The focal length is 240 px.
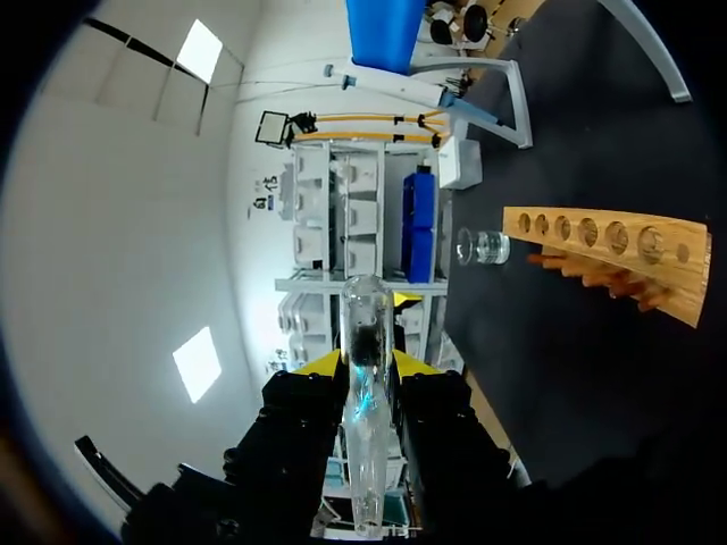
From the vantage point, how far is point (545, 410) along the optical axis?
0.701 feet

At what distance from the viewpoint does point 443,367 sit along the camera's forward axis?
2151 mm

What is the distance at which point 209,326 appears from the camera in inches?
80.73

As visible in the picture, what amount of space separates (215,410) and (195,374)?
619mm

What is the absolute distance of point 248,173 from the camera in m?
2.241

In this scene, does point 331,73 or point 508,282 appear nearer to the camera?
point 331,73

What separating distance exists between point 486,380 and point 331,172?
1889 mm

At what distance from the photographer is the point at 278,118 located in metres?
1.452

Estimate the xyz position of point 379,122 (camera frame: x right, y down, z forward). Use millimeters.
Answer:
(114, -1401, 2058)

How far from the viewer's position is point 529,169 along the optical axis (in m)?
0.287

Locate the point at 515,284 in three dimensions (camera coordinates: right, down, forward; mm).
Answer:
(247, 33, 349)

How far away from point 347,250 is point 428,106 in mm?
1566

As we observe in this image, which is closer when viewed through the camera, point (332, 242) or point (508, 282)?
point (508, 282)

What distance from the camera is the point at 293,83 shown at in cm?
200.3

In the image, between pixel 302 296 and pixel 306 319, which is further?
pixel 302 296

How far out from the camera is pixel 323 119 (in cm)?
172.3

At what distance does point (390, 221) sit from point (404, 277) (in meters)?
0.575

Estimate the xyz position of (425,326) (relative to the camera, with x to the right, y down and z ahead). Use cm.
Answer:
(48.9, 52.9, 197.4)

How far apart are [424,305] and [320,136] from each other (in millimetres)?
1560

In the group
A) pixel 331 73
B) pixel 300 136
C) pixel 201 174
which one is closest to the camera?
pixel 331 73

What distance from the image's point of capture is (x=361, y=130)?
81.87 inches

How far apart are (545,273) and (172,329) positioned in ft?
7.664

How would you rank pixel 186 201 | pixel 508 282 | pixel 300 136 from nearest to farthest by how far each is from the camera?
pixel 508 282 < pixel 300 136 < pixel 186 201
